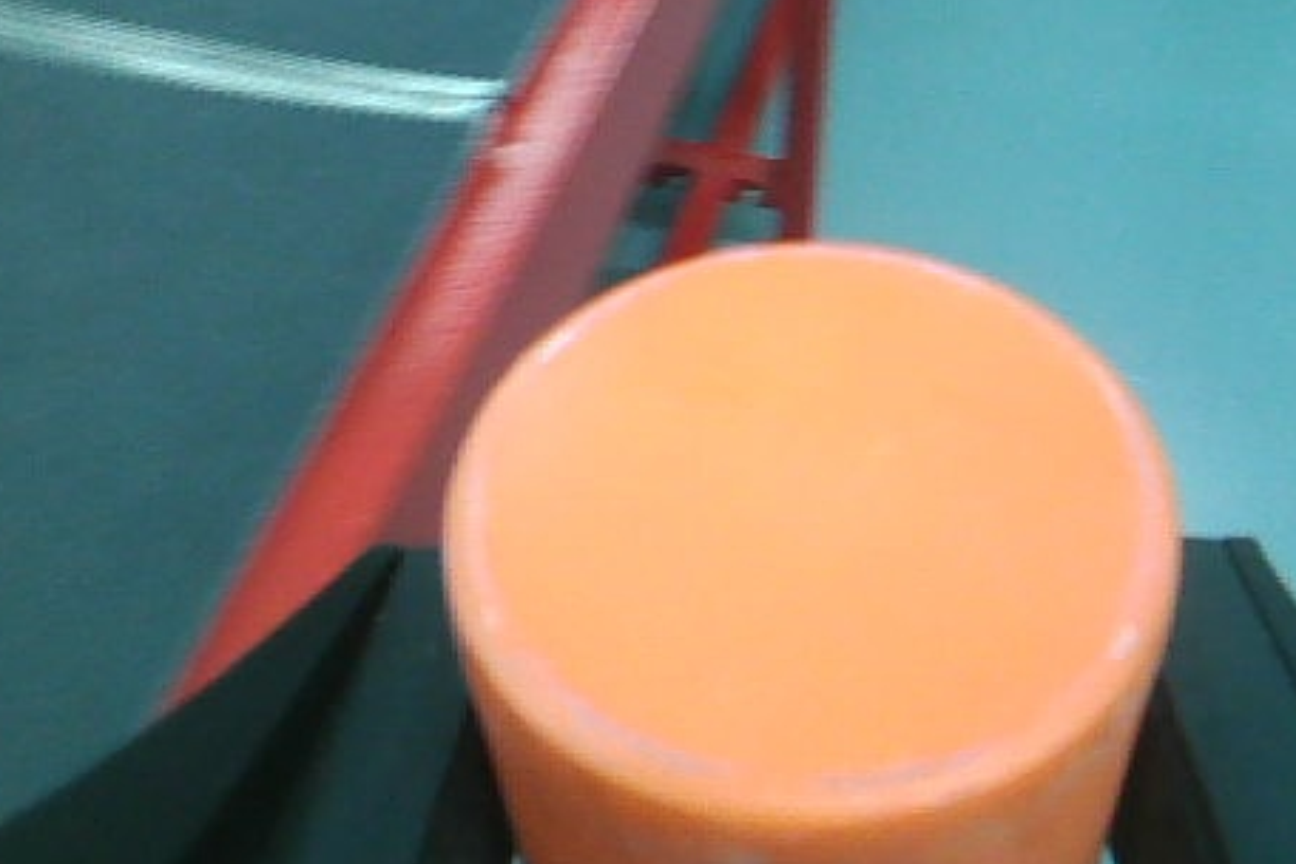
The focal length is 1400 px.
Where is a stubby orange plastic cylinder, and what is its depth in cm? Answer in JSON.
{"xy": [811, 544], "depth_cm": 9.7}
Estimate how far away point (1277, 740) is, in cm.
9.3
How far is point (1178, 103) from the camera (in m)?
1.855
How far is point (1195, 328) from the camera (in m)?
1.627
